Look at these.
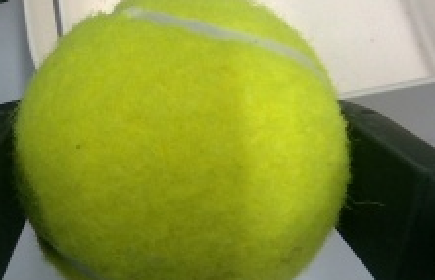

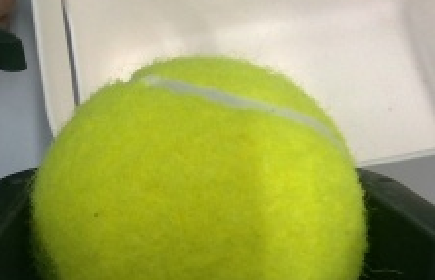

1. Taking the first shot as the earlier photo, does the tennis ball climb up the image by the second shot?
No
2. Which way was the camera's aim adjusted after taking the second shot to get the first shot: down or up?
Down
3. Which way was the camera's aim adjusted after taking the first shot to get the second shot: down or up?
Up
